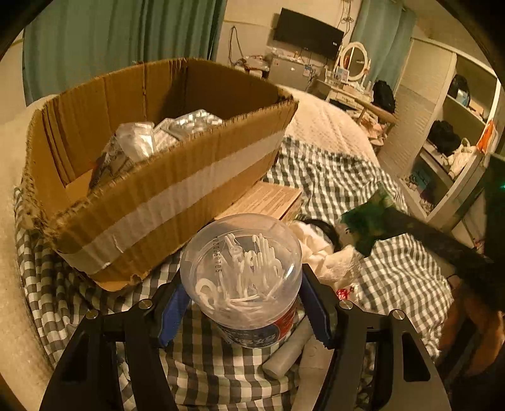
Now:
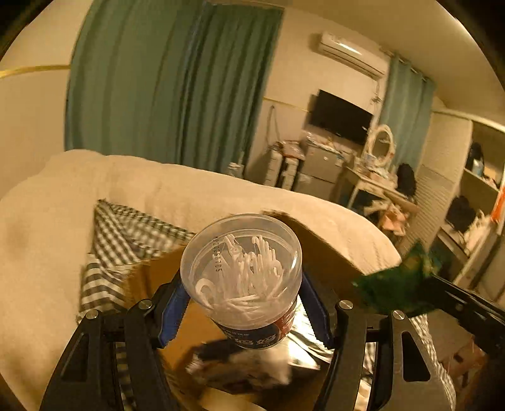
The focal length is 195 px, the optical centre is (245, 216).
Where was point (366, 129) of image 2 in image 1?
[337, 45]
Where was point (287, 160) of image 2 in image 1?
[251, 72]
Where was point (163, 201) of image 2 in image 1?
hidden
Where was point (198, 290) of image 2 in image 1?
on the gripper
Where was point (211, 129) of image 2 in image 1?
[172, 57]
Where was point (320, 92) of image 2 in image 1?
[284, 10]
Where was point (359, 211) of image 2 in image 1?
hidden
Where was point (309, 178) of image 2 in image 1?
hidden
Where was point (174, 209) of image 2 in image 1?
hidden
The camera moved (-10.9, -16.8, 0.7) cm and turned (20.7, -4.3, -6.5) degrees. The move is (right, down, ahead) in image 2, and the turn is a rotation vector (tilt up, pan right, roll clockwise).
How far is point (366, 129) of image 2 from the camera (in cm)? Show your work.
Same point in image 1: (337, 45)
Lens distortion: too large to triangulate
Depth by eye ≈ 176.9 cm
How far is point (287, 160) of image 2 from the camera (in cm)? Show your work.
Same point in image 1: (251, 72)
Lens distortion: too large to triangulate
Depth by eye ≈ 171.0 cm
